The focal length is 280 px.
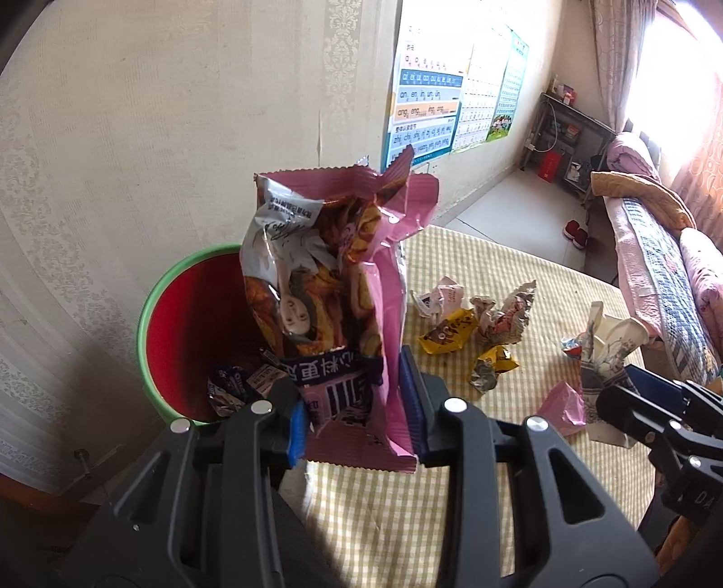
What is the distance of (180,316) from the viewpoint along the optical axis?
0.324 metres

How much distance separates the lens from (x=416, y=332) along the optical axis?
1.027 feet

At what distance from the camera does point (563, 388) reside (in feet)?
0.682

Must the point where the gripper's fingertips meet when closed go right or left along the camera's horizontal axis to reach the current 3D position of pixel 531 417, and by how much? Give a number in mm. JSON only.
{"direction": "right", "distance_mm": 51}

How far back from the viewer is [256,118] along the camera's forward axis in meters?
0.337

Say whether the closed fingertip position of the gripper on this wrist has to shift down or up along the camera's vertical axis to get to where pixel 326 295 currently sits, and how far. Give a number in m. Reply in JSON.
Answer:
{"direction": "up", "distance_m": 0.031}

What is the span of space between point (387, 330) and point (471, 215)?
1.389 meters

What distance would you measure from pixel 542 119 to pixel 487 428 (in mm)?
2522

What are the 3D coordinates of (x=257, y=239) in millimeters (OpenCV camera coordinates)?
(-32, -14, 83)

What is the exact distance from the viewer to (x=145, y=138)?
0.754 feet

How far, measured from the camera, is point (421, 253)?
0.404 m

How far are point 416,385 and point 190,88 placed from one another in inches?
15.30

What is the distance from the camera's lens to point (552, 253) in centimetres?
120.5

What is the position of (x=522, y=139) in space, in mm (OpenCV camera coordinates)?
(1235, -1093, 1635)

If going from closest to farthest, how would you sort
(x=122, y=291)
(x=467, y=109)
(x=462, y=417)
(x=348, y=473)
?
(x=462, y=417) → (x=348, y=473) → (x=122, y=291) → (x=467, y=109)

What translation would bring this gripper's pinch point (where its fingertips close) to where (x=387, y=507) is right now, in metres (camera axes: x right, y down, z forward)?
(0.025, 0.162, 0.056)

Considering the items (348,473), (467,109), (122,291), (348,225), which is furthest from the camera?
(467,109)

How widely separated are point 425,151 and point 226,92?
0.622 meters

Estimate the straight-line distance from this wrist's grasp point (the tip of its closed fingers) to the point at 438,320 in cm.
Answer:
18.5

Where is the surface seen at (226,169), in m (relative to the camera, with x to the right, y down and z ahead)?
(-0.198, -0.170, 0.356)

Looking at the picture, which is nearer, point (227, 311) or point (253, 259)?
point (253, 259)

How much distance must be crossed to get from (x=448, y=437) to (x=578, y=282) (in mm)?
507

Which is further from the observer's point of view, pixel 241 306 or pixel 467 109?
pixel 467 109

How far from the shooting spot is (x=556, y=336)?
1.050 feet

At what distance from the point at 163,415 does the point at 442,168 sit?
100.0 centimetres

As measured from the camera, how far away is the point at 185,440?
57mm

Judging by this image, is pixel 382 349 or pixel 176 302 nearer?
pixel 382 349
